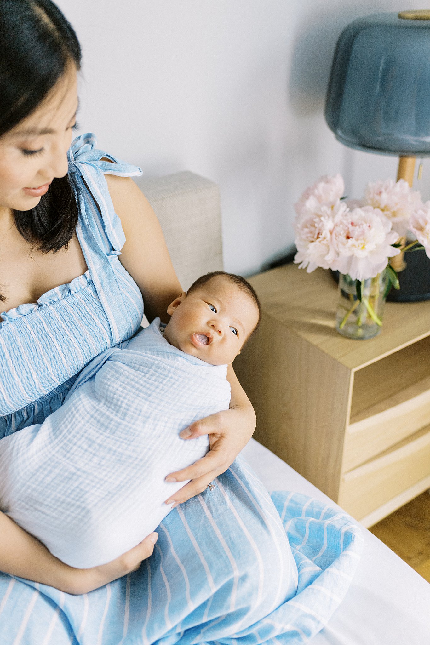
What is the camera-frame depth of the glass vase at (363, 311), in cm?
122.9
